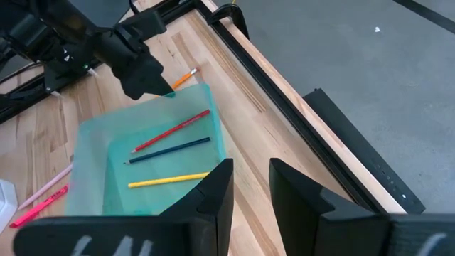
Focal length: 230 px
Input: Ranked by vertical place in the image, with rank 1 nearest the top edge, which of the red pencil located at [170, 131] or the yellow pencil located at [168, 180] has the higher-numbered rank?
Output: the yellow pencil
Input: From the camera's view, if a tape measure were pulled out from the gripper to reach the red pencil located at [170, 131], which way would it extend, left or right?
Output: left
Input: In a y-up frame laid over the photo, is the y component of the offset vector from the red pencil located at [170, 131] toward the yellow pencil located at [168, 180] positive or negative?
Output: negative
